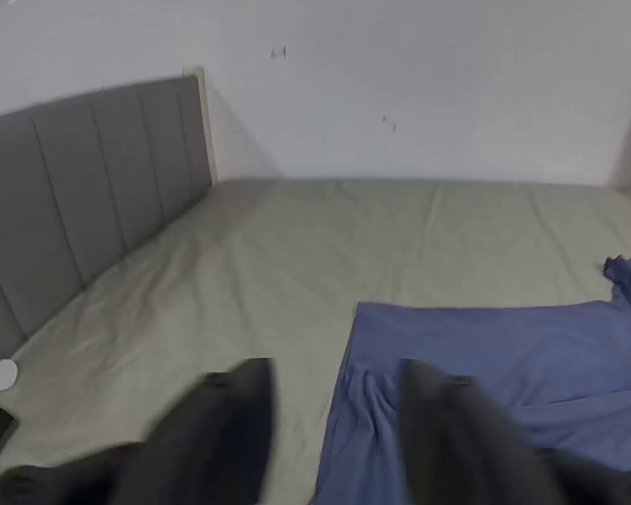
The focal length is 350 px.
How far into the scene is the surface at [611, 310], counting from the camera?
0.417 metres.
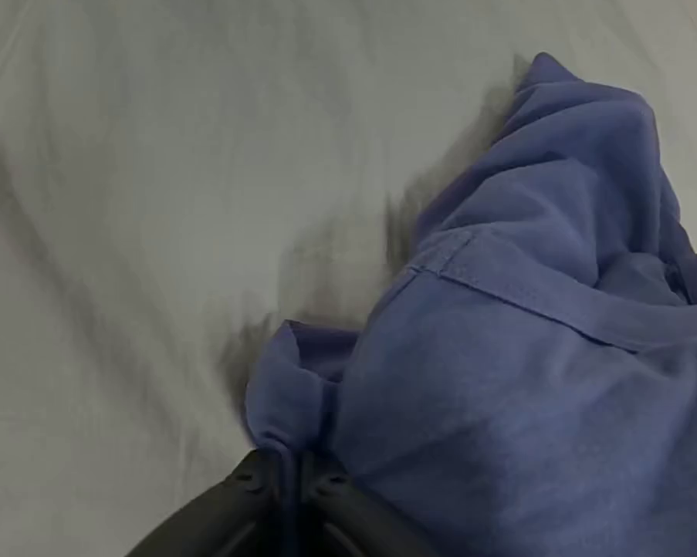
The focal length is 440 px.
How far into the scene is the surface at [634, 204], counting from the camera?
0.152 metres.
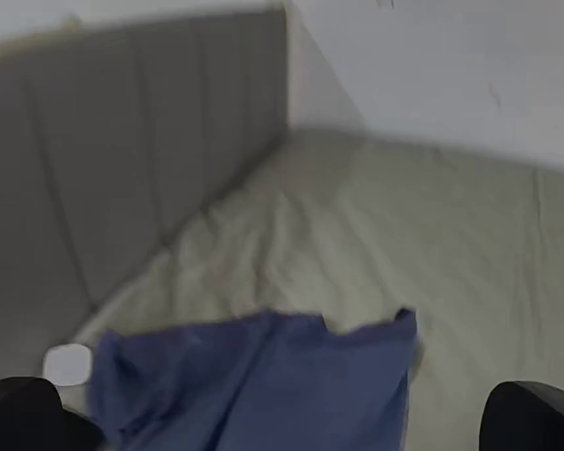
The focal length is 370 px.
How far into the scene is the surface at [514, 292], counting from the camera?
0.492 metres.
